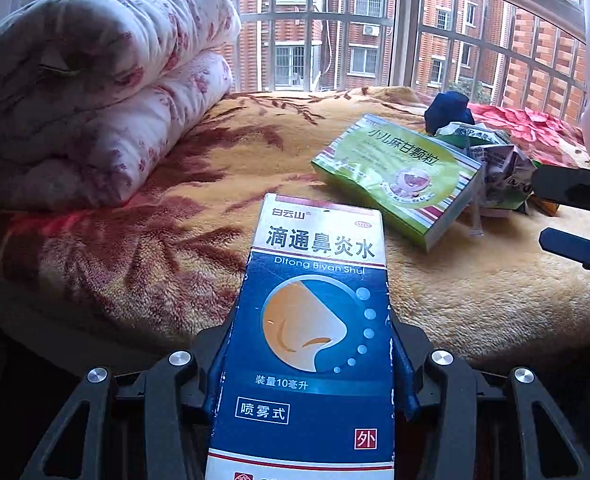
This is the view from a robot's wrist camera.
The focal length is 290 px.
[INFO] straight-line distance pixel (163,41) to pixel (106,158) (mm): 159
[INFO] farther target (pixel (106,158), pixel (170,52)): pixel (170,52)
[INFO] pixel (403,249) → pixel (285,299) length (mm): 151
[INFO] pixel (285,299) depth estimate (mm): 91
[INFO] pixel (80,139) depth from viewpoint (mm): 246
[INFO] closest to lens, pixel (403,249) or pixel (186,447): pixel (186,447)
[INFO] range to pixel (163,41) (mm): 266
